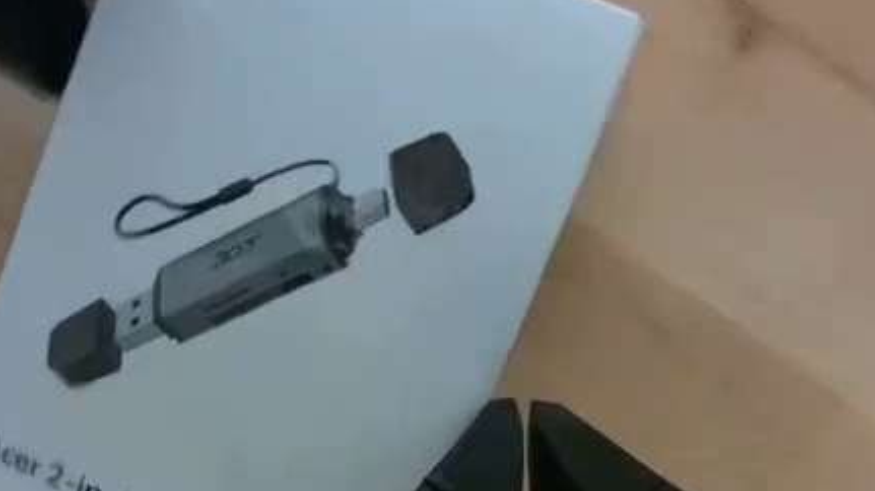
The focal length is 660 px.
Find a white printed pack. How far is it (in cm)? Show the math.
Location: (327, 124)
Opposite edges: (38, 171), (512, 343)
Size in the image = √((512 − 38)² + (343 − 171)²) = 504 px
Real size ≈ 8.7 cm
Depth = focal length × real size / size in the image = 660 × 8.7 / 504 = 11.4 cm
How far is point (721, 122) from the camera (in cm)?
11.1
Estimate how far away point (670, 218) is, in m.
0.113
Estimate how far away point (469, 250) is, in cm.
10.7
